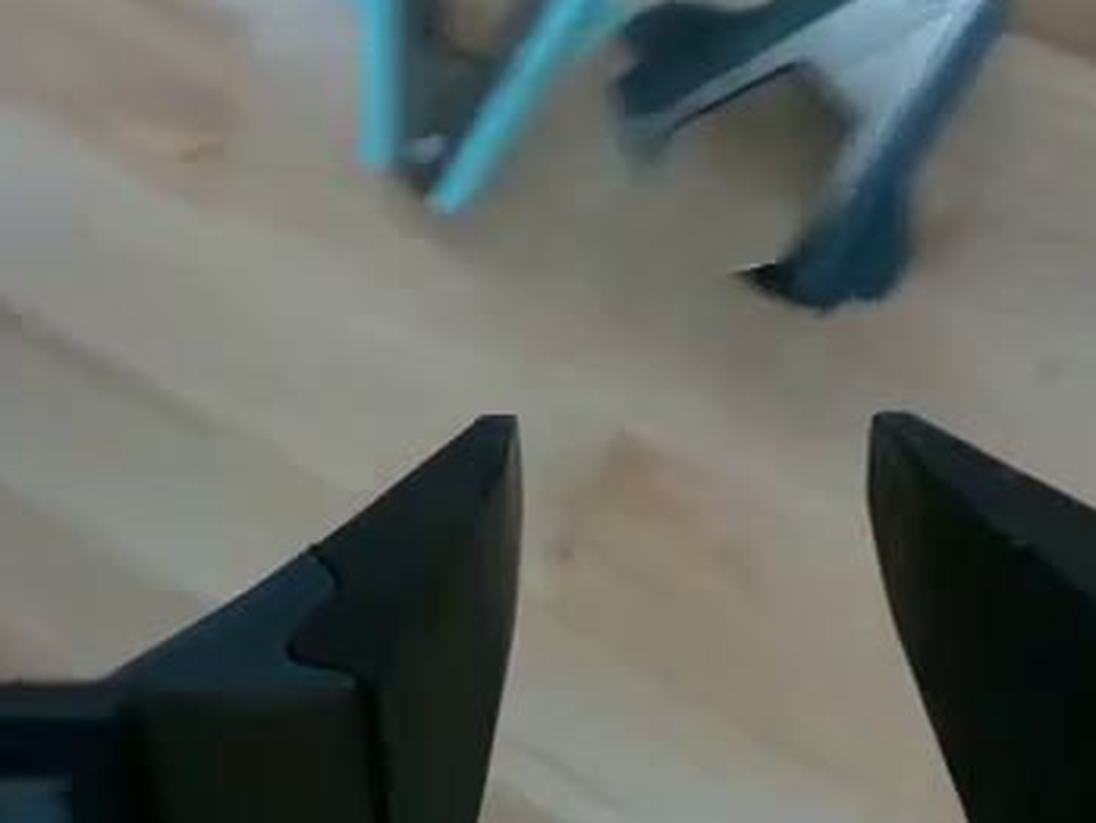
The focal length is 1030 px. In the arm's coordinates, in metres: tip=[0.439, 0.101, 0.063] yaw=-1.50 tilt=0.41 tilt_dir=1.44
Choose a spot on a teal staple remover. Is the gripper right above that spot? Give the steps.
Teal staple remover: at (453, 95)
Spot straight below the gripper: (847, 301)
Error right in the image ~ -0.065 m
Error up in the image ~ 0.033 m
Image right, in the arm's axes = (cos(yaw), sin(yaw)) = (cos(-1.50), sin(-1.50)) = (0.071, -0.997)
Image up, in the arm's axes = (-sin(yaw), cos(yaw)) = (0.997, 0.071)
Move = error right * image right + error up * image up = -0.065 * (0.071, -0.997) + 0.033 * (0.997, 0.071) = (0.028, 0.067) m
New position = tip + move = (0.439, 0.101) + (0.028, 0.067) = (0.467, 0.168) m
Length of the move = sqrt(0.028**2 + 0.067**2) = 0.073 m
Lined up (within 0.02 m)? 0.073 >= 0.02, so no
